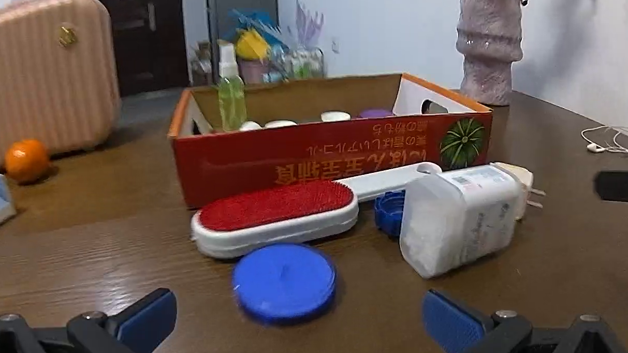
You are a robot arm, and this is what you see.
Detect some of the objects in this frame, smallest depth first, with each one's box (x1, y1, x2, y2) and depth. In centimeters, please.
- white plastic bottle: [400, 165, 524, 278]; 22.9 cm
- blue round lid: [232, 243, 336, 323]; 23.7 cm
- red lint brush: [192, 180, 359, 259]; 27.3 cm
- blue round lid: [374, 190, 405, 238]; 31.2 cm
- red cardboard box: [169, 74, 492, 208]; 36.1 cm
- orange fruit: [5, 139, 50, 184]; 41.2 cm
- white plastic bottle: [217, 43, 247, 131]; 48.2 cm

